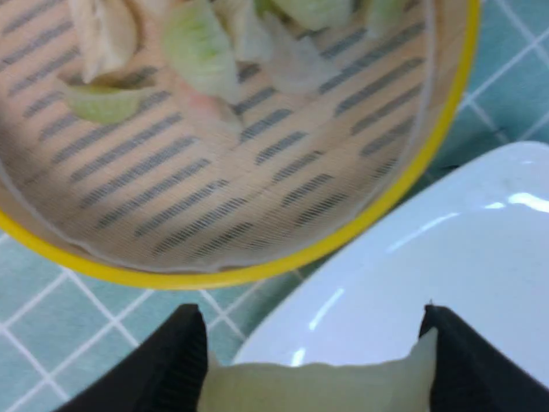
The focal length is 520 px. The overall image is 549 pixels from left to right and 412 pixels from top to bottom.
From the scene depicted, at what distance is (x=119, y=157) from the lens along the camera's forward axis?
27.5 centimetres

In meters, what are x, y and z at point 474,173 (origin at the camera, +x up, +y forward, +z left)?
(0.018, 0.290, -0.112)

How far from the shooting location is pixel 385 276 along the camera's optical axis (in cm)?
30.2

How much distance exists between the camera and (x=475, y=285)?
0.305 m

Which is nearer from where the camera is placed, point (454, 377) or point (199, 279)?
point (454, 377)

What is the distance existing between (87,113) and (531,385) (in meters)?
0.242

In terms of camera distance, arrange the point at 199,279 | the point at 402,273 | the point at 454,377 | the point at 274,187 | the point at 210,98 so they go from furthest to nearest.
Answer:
the point at 402,273
the point at 274,187
the point at 210,98
the point at 199,279
the point at 454,377

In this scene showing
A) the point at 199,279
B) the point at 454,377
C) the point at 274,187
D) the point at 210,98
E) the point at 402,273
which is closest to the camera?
the point at 454,377

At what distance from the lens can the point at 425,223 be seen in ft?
0.984

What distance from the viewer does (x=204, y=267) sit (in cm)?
24.4

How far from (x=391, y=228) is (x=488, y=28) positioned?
0.135 metres

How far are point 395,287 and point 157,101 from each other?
0.550 ft

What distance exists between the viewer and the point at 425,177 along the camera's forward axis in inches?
12.20

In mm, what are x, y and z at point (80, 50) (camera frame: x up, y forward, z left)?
(77, 268, 96)

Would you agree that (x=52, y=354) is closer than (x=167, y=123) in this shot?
No

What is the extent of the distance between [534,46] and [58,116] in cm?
27.3

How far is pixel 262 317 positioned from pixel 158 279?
0.088 meters

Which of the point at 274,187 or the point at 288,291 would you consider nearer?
the point at 274,187

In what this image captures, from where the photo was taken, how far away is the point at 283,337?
0.962ft

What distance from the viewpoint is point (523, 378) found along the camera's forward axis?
0.082 meters

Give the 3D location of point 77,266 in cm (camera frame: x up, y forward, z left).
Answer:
(-2.7, 23.6, 8.7)

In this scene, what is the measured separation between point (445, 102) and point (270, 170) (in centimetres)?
9.5

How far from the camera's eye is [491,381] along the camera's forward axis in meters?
0.080
